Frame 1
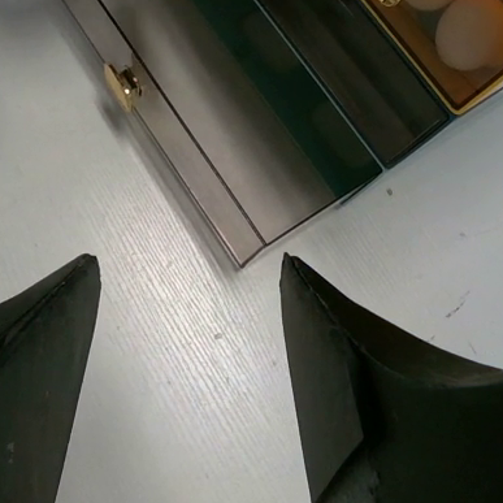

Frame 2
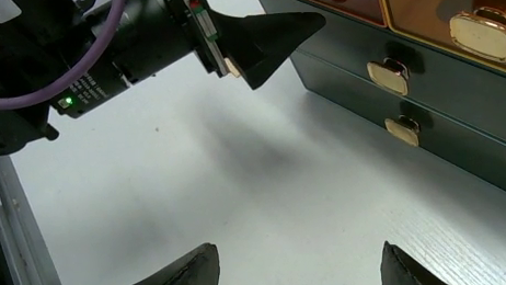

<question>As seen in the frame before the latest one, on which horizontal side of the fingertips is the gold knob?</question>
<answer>left</answer>
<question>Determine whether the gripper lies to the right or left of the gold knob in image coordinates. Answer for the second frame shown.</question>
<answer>left</answer>
